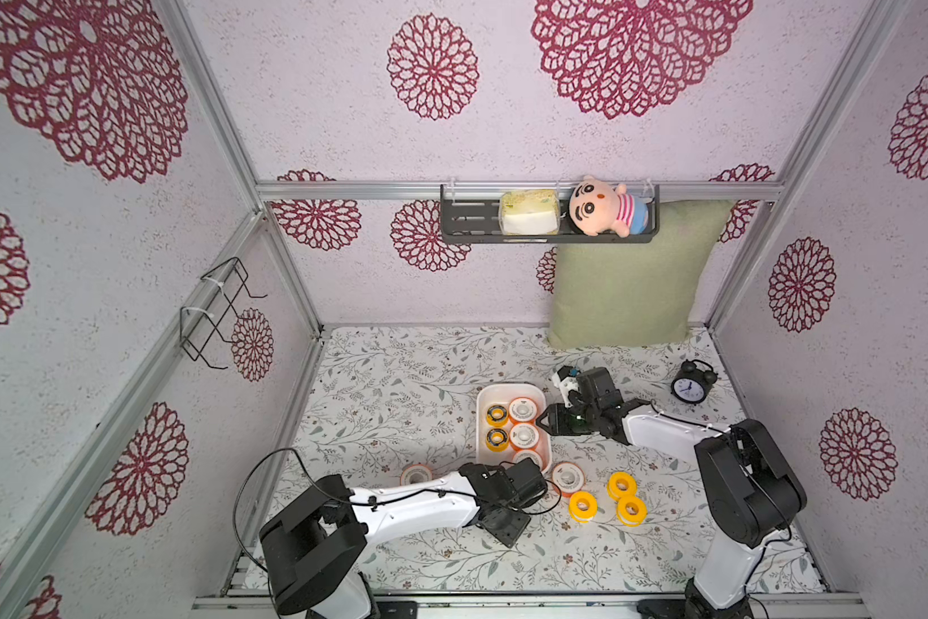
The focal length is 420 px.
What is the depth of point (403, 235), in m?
1.059
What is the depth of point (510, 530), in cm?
74.4
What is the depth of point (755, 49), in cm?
77.4
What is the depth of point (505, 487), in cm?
65.7
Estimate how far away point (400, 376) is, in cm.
112.9
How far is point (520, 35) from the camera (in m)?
0.753
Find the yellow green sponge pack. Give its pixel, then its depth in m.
(523, 212), 0.923 m
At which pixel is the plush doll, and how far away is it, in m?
(597, 207), 0.859 m
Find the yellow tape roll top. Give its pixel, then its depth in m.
(620, 484), 0.917 m
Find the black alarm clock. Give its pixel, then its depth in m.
(694, 378), 1.018 m
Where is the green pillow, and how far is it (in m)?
(605, 294), 1.032 m
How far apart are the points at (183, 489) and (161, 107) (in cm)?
65.7
